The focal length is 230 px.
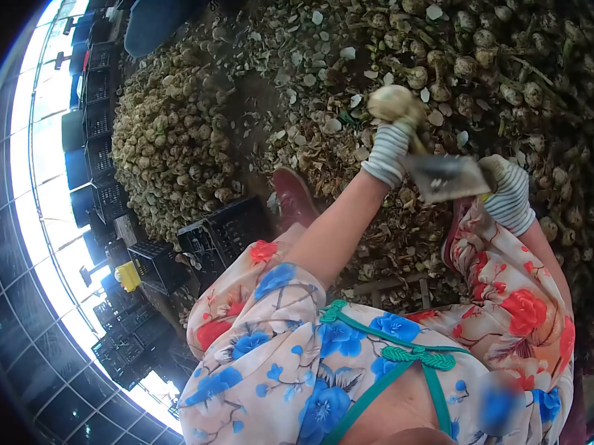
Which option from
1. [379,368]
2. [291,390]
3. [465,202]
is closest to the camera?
[291,390]

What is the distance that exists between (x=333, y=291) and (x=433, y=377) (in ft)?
1.93

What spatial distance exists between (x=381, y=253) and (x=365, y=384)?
47.9 centimetres

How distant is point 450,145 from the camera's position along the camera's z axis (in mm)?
395

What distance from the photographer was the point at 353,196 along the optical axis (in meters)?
0.30

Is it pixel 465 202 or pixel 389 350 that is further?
pixel 465 202

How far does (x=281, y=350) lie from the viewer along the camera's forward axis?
16.9 centimetres

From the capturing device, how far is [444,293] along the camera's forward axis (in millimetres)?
521

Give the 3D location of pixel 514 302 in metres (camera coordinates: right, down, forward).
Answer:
(0.203, 0.078, 0.130)

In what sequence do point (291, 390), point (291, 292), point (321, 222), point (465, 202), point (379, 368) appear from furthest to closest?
1. point (465, 202)
2. point (321, 222)
3. point (291, 292)
4. point (379, 368)
5. point (291, 390)

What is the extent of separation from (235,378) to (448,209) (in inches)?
21.37

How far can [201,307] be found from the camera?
0.36m

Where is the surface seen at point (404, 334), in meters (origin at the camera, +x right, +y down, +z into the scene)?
(0.105, 0.114, 0.190)

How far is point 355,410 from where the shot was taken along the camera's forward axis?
0.422 ft

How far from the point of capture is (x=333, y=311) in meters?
0.24

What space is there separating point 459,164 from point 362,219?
152 millimetres

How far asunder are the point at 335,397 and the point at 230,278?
323 mm

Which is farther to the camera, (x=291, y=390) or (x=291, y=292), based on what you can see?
(x=291, y=292)

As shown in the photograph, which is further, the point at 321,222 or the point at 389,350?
the point at 321,222

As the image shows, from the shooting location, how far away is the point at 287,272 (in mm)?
293

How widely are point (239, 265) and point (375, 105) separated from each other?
39.0 cm

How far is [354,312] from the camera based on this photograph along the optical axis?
243 millimetres

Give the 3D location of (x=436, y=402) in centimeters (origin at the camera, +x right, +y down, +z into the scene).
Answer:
(10.6, 14.8, 11.4)
